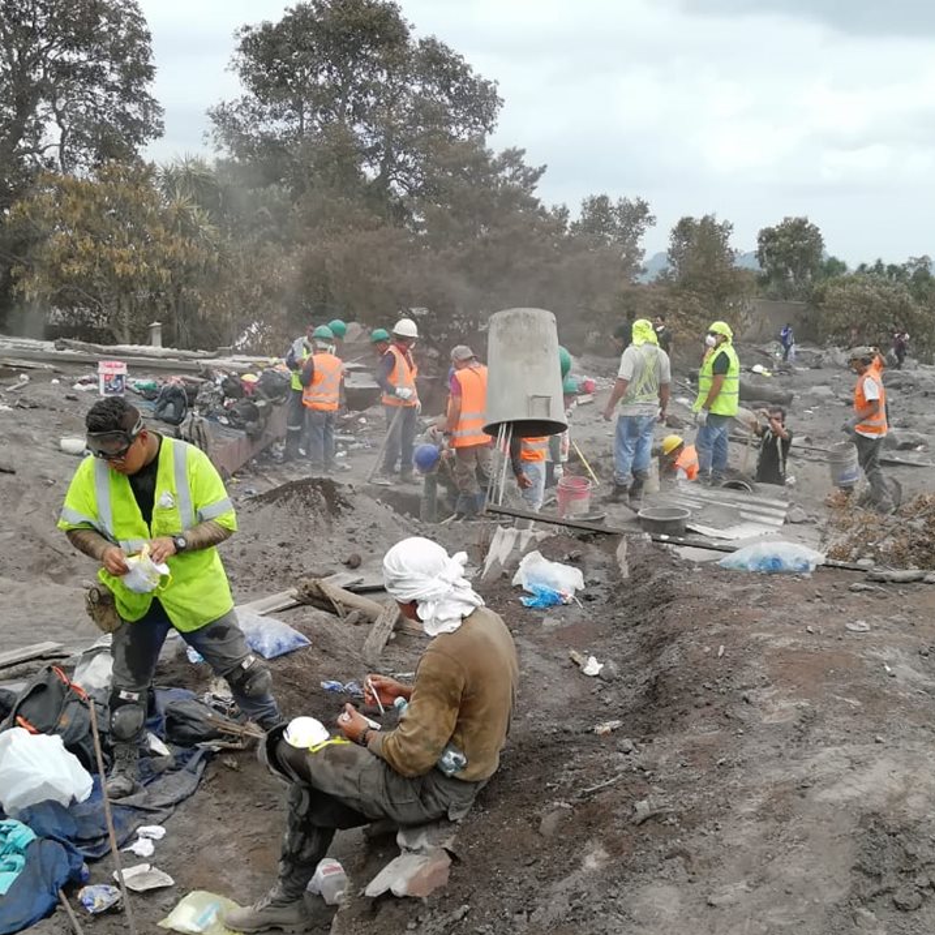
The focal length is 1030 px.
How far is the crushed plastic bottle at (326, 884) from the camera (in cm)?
409.4
